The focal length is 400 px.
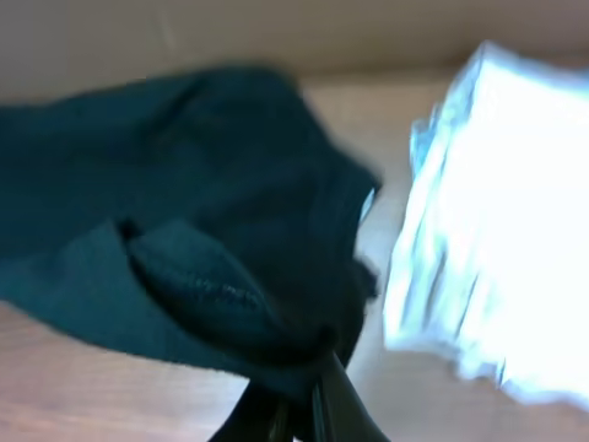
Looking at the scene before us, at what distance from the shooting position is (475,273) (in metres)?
0.304

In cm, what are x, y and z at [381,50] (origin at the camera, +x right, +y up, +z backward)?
(9.0, 17.6, -40.9)

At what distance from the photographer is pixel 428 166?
1.200 feet

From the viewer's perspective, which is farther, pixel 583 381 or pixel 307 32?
pixel 307 32

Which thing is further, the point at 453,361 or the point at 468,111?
the point at 453,361

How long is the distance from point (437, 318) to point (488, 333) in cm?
3.9

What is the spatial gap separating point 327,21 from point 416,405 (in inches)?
14.51

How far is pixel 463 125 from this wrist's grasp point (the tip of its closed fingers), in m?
0.283

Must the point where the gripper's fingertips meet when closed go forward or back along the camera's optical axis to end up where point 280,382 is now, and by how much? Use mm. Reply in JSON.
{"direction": "back", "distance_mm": 23}

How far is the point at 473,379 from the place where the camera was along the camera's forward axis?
0.373m

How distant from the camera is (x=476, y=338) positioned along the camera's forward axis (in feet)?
0.974

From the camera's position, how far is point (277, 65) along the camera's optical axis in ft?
1.426

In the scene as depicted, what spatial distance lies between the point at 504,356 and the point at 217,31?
0.371 m

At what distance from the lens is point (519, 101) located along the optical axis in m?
0.309

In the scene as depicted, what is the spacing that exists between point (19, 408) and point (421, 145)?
0.523m

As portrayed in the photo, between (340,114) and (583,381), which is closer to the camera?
(583,381)

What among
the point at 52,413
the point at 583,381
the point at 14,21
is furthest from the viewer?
the point at 52,413

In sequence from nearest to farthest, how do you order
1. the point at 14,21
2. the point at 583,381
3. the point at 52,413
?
the point at 583,381, the point at 14,21, the point at 52,413

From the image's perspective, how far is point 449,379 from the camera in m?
0.376

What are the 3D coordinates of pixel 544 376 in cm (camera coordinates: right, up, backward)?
(18.6, -11.6, -29.2)

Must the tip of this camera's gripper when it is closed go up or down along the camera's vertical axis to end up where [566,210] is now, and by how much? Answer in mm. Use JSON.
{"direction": "up", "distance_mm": 43}

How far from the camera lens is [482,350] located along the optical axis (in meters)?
0.297

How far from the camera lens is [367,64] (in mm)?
435

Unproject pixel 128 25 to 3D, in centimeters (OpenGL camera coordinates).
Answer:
(-15.2, 17.9, -36.1)

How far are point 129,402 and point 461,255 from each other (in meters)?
0.366

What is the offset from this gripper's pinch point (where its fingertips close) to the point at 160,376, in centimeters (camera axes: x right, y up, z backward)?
(-14.4, -13.1, -32.9)

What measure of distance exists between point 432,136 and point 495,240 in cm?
14.2
